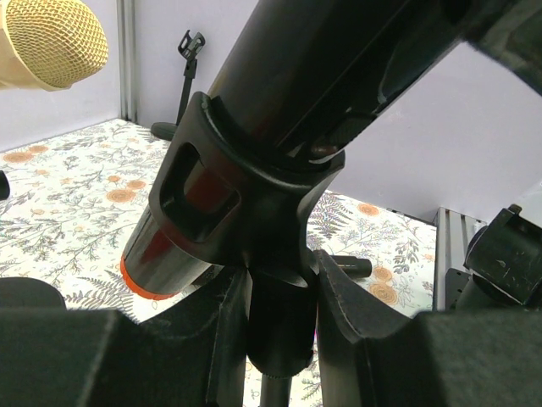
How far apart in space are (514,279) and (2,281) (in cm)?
49.4

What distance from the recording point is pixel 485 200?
25.95 inches

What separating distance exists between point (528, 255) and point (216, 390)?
366mm

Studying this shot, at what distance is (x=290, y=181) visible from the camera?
9.1 cm

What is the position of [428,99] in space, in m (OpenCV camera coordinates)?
(0.281, -0.184, 0.631)

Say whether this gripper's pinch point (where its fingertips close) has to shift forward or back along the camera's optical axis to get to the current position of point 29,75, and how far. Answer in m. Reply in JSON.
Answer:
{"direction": "forward", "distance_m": 0.049}

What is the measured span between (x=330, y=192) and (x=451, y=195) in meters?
0.235

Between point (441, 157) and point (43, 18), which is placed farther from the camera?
point (441, 157)

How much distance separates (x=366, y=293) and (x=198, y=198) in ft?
0.172

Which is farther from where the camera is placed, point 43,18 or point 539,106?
point 539,106

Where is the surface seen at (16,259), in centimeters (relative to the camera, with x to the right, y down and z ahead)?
(-28.2, 6.2, 41.5)

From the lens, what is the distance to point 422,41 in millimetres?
65

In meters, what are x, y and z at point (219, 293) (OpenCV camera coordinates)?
(-0.013, 0.023, 0.095)

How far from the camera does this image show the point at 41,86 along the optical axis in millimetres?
208

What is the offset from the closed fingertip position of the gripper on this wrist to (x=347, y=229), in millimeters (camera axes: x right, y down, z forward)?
(117, 21, 428)

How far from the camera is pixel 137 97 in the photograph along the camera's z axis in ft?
2.843

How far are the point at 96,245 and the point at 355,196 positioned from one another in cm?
49.7

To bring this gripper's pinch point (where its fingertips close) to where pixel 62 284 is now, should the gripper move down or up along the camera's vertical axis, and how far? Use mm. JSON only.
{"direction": "down", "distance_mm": 65}

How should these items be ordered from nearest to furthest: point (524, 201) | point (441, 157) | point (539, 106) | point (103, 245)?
1. point (524, 201)
2. point (103, 245)
3. point (539, 106)
4. point (441, 157)

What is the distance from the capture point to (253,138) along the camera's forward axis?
8.9cm

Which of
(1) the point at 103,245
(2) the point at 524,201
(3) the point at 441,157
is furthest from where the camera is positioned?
(3) the point at 441,157

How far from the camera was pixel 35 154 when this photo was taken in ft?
2.048

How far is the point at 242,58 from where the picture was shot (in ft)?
0.279

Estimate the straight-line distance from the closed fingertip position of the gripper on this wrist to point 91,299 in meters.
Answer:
0.312

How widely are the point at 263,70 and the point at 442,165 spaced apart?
0.669 meters

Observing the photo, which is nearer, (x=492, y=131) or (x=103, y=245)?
(x=103, y=245)

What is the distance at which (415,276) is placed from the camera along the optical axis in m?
0.496
